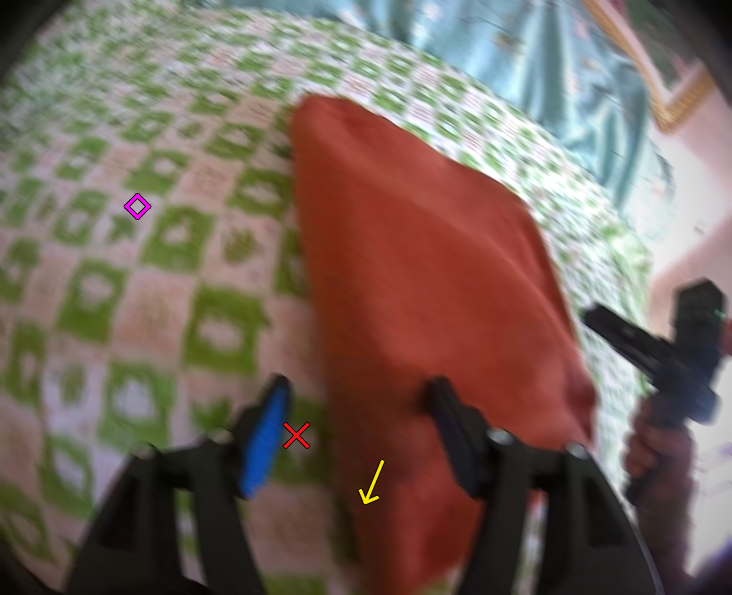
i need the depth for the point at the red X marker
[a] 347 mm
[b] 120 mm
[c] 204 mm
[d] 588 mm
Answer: b
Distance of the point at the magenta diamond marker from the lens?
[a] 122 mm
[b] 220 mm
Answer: a
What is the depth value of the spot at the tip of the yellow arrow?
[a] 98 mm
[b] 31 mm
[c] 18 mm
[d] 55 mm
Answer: a
